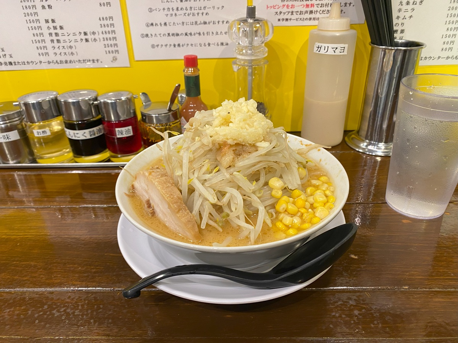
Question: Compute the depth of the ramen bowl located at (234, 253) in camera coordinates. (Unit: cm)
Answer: 32.4

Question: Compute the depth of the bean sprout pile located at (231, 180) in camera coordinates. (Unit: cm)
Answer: 37.9

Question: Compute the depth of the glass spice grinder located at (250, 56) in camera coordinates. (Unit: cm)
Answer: 53.2

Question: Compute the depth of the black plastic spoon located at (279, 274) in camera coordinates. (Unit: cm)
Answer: 33.1

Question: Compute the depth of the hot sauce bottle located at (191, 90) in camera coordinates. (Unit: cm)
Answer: 54.1

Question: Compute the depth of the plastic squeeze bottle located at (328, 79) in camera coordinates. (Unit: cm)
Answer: 54.1

